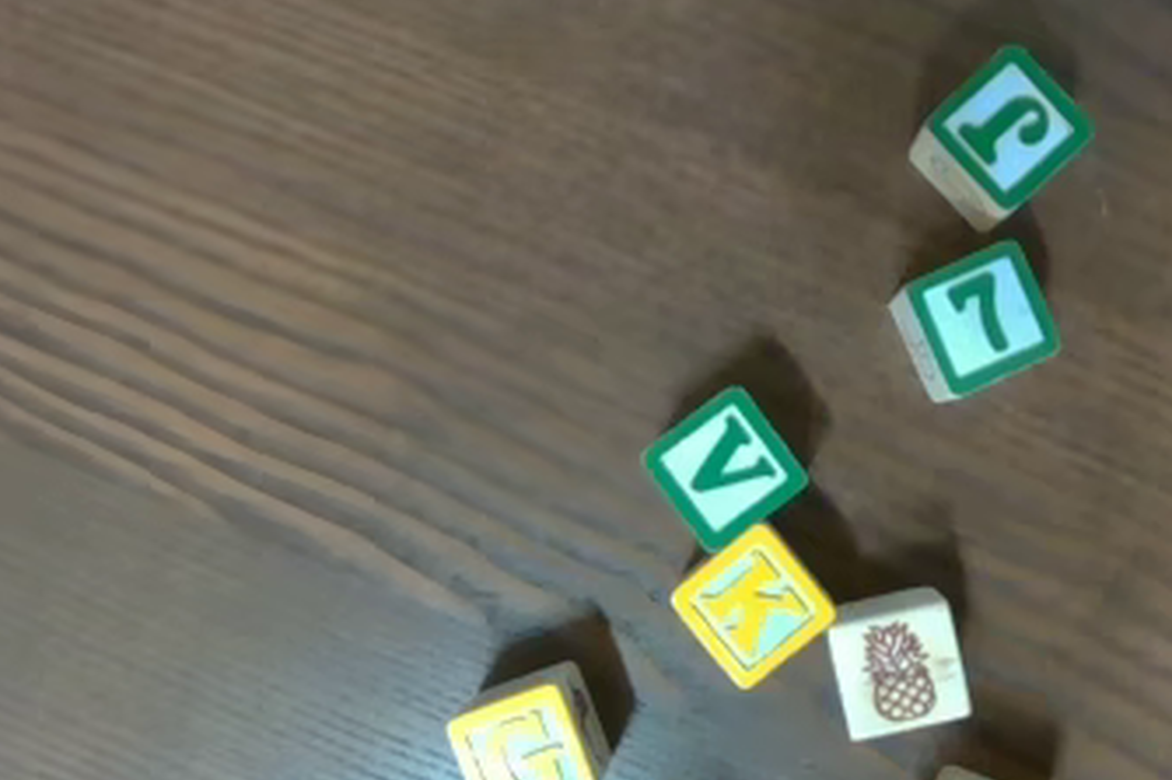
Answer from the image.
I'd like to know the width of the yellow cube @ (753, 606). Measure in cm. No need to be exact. Approx. 3 cm.
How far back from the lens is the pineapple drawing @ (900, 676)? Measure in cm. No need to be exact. Approx. 28 cm.
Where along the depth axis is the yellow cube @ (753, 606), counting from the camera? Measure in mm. Approx. 276 mm.
